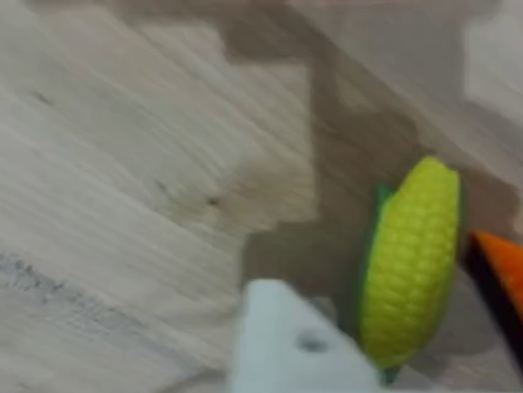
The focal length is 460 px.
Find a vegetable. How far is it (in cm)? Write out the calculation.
Pixel: (409, 261)
Edges: (369, 254), (451, 274)
Apparent size = √((451 − 369)² + (274 − 254)²) = 84 px
True size ≈ 3.2 cm
Depth = focal length × true size ÷ apparent size = 460 × 3.2 ÷ 84 = 17.5 cm
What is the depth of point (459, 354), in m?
0.22
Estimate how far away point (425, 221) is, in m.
0.17
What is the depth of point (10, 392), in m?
0.20
